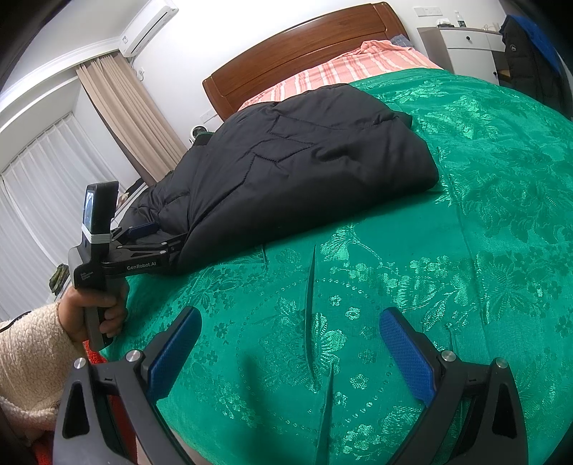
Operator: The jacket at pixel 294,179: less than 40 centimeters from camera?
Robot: yes
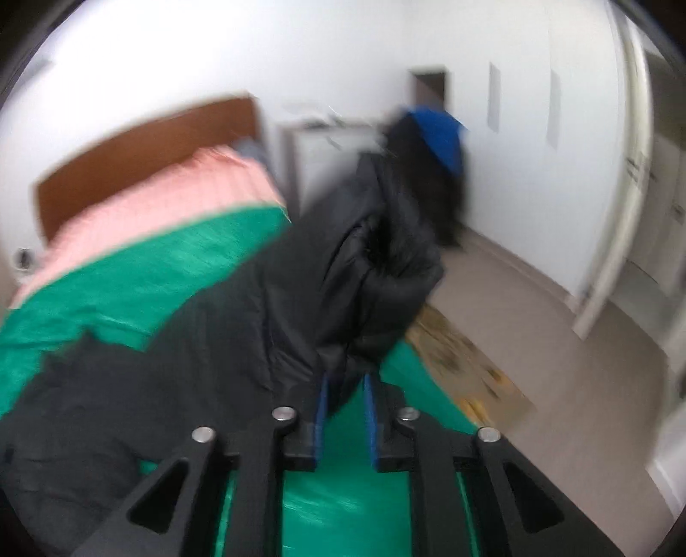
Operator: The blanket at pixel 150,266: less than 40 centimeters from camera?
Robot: no
